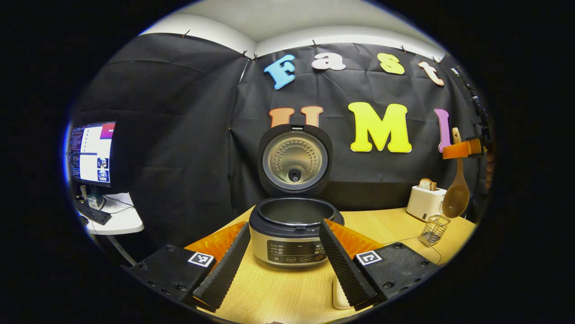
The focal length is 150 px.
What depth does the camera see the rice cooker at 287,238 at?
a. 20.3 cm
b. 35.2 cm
a
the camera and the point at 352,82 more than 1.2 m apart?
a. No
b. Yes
a
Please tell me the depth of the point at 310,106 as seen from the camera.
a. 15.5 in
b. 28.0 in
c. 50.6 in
b
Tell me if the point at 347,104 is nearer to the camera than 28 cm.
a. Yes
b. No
b
